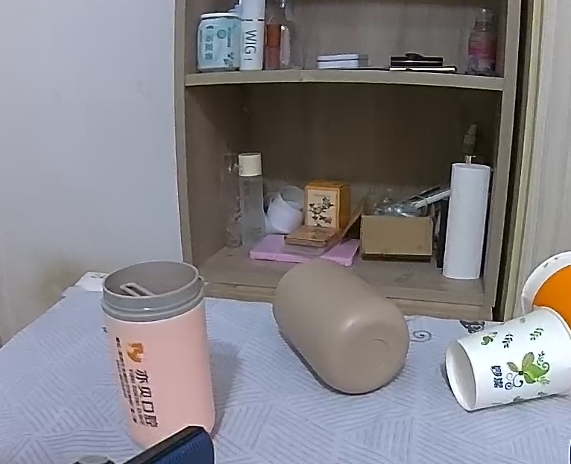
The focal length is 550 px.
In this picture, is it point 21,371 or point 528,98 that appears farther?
point 528,98

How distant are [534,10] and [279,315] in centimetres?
48.1

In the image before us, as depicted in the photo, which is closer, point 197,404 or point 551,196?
point 197,404

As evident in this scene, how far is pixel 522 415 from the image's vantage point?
1.167ft

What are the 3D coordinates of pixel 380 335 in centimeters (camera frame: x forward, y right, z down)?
(37.9, 6.6, 7.2)

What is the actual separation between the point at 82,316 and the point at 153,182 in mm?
776

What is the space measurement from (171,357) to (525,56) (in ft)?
1.940

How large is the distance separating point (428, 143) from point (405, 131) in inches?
1.89

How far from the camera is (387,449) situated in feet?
1.094

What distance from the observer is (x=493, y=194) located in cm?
76.3

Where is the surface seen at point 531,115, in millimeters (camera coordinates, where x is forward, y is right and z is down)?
(631, 296, -152)

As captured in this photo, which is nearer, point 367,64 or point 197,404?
point 197,404

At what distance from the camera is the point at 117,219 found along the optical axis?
52.50 inches

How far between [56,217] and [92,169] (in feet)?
0.591

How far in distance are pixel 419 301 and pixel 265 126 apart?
1.605 feet

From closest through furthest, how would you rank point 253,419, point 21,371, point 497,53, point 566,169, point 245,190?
1. point 253,419
2. point 21,371
3. point 566,169
4. point 497,53
5. point 245,190

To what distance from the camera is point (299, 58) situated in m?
1.014

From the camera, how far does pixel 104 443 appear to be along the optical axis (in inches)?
13.62

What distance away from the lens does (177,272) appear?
336mm

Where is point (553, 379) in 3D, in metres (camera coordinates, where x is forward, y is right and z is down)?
(0.344, 0.185, 0.101)

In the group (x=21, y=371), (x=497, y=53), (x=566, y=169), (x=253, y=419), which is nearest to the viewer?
(x=253, y=419)

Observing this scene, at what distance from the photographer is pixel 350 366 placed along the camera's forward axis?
37.9cm

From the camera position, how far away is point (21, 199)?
139.4cm
